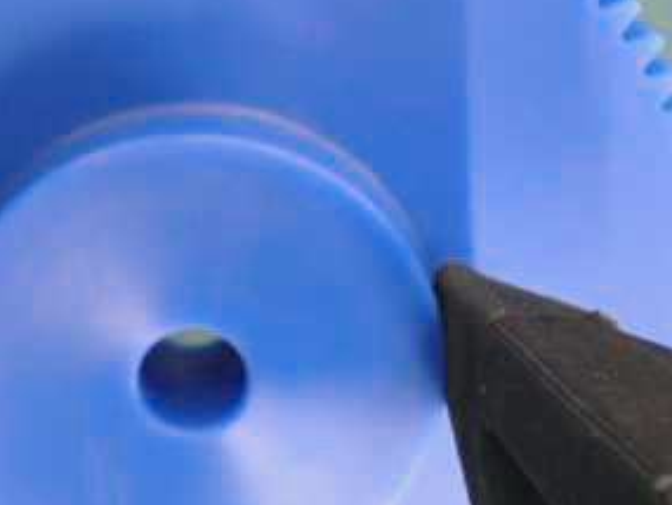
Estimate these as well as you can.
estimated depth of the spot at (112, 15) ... 6 inches.
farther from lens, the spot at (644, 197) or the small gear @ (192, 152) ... The spot at (644, 197).
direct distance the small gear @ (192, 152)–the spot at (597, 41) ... 2 inches.
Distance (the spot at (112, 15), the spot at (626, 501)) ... 3 inches.
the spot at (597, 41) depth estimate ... 7 inches.
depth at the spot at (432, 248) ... 7 inches.
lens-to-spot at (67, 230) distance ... 6 inches.
